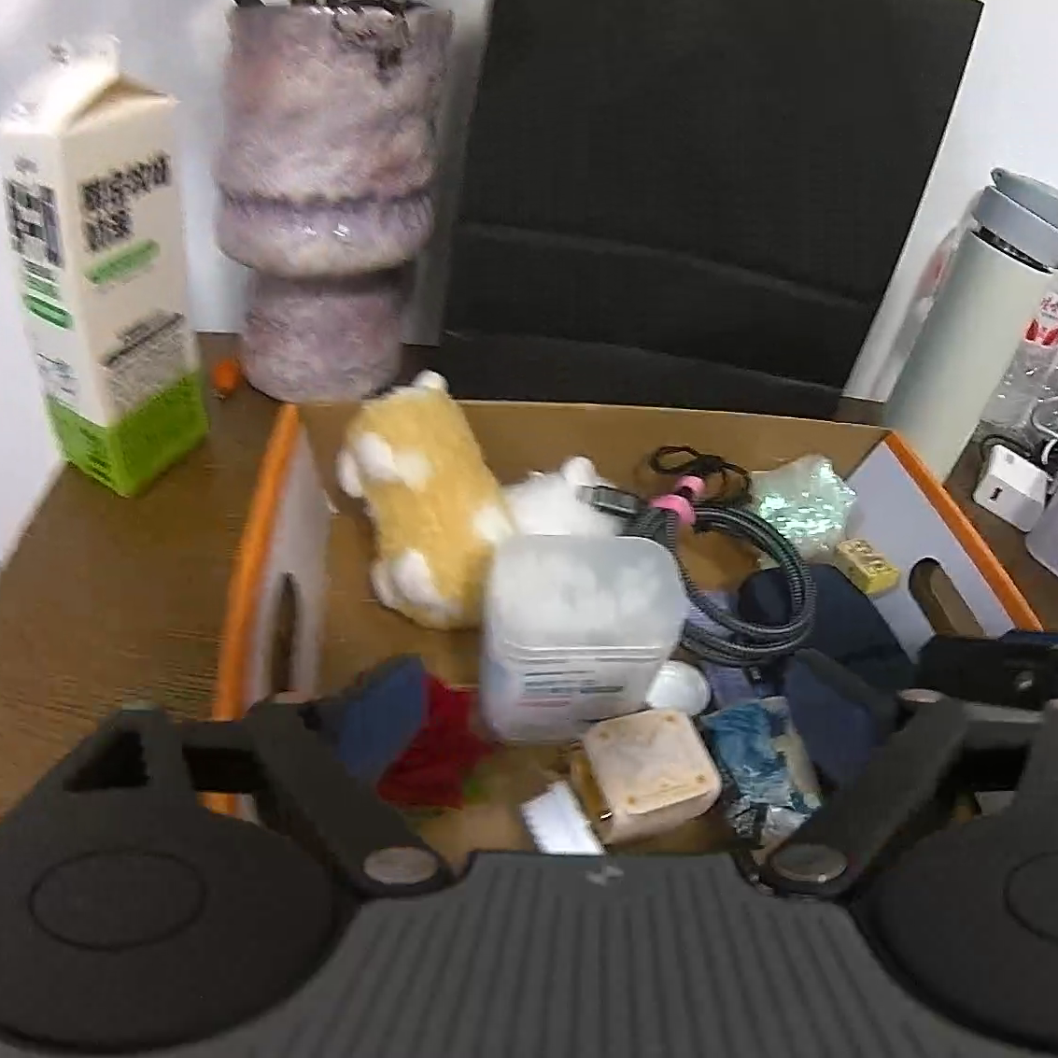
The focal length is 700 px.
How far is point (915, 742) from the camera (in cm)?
8.3
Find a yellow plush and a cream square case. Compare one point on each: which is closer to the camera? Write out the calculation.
Yellow plush: at (429, 508), depth ≈ 26.7 cm
Cream square case: at (646, 760), depth ≈ 23.3 cm
Depths: 23.3 < 26.7
Answer: cream square case
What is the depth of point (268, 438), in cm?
37.1
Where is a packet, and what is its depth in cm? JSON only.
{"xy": [754, 760], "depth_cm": 23.9}
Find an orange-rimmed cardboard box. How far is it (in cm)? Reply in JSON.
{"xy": [248, 576], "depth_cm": 21.3}
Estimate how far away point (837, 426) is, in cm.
36.8
